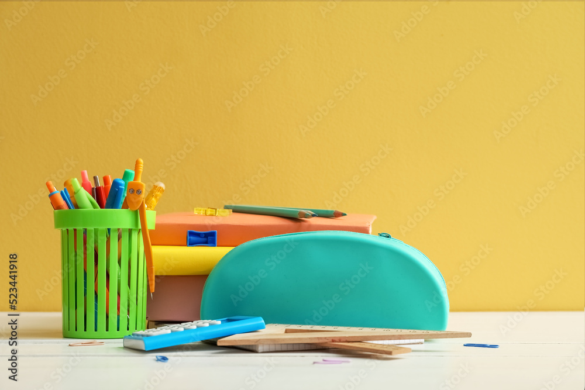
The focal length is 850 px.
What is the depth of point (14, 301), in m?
1.01
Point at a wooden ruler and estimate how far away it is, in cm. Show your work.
Position in the image: (330, 334)
Edges: (217, 341), (468, 332)
Apparent span = sqrt((468 - 217)**2 + (341 - 332)**2) = 251 px
Real span ~ 18.6 cm
Depth = focal length * real span / apparent span = 850 * 18.6 / 251 = 63.0 cm
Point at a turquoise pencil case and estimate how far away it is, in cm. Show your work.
Position in the image: (329, 283)
Edges: (207, 278), (444, 286)
Apparent span = sqrt((444 - 207)**2 + (286 - 278)**2) = 237 px
Real span ~ 19.2 cm
Depth = focal length * real span / apparent span = 850 * 19.2 / 237 = 68.9 cm
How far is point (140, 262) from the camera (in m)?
0.70
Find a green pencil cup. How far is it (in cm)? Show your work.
Position in the image: (103, 272)
Edges: (100, 210), (104, 337)
Apparent span = sqrt((104 - 100)**2 + (337 - 210)**2) = 127 px
Real span ~ 10.3 cm
Depth = focal length * real span / apparent span = 850 * 10.3 / 127 = 68.9 cm
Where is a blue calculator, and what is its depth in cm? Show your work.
Position in the image: (192, 332)
Edges: (124, 342), (263, 320)
Apparent span = sqrt((263 - 124)**2 + (342 - 320)**2) = 141 px
Real span ~ 10.4 cm
Depth = focal length * real span / apparent span = 850 * 10.4 / 141 = 62.7 cm
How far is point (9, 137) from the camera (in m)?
1.02
